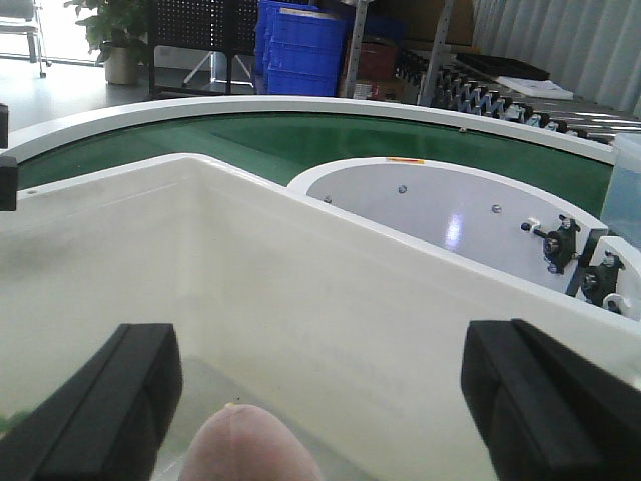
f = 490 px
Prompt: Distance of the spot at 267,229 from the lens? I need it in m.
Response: About 0.403 meters.

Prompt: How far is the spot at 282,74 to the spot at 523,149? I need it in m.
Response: About 2.061 meters.

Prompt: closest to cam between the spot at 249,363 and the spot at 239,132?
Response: The spot at 249,363.

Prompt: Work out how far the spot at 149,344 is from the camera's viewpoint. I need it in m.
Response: About 0.102 meters.

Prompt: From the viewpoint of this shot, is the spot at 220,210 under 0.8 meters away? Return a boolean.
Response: True

